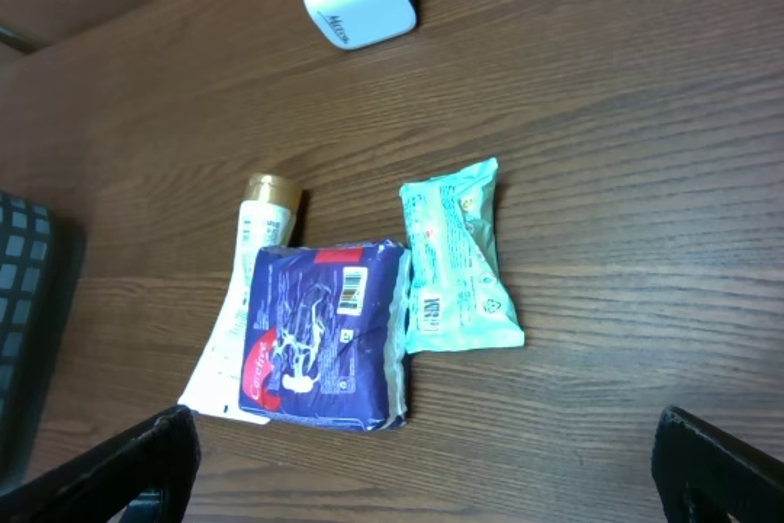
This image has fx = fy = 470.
The glossy purple-blue soft pack seen at (325, 334) and the white squeeze tube seen at (259, 225), which one is more close to the robot fingers?
glossy purple-blue soft pack
left or right to line up w/ the small barcode seen at (350, 291)?
left
How far is the crinkled mint-green foil packet seen at (458, 262) from the end effector fingertips? (Unit: mm) Number only.
231
From where this photo was taken, how far away is the small barcode seen at (350, 291)? (Unit: mm) Number only.
321
